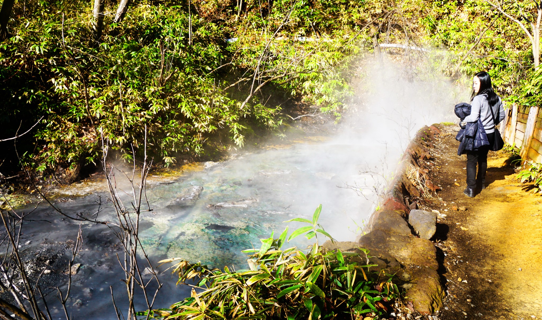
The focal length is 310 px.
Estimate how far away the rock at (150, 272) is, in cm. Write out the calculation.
Opposite edges: (141, 272), (158, 272)
True span ≈ 20.2 cm
Apparent span = 158 - 141 = 17 px
Distance from the camera = focal length * true span / apparent span = 310 * 20.2 / 17 = 368.4 cm
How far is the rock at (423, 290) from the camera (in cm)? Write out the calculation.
Opposite edges: (425, 267), (425, 313)
True span ≈ 34.6 cm
Apparent span = 313 - 267 = 46 px
Distance from the camera = focal length * true span / apparent span = 310 * 34.6 / 46 = 233.2 cm
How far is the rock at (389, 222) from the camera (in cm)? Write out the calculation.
Opposite edges: (372, 225), (411, 231)
True span ≈ 40.5 cm
Apparent span = sqrt((411 - 372)^2 + (231 - 225)^2) = 39 px
Distance from the camera = focal length * true span / apparent span = 310 * 40.5 / 39 = 321.9 cm
